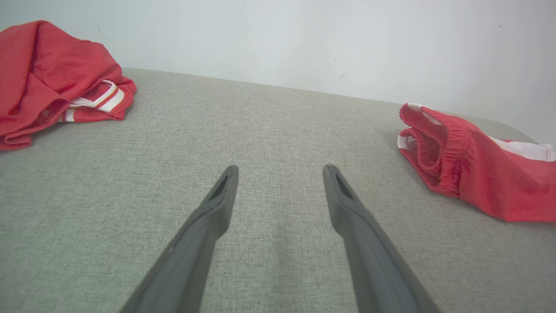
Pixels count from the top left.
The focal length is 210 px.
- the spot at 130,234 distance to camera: 6 in
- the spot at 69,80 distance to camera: 9 in
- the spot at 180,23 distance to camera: 19 in
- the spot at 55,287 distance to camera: 5 in
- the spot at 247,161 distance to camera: 8 in
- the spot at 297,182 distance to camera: 8 in
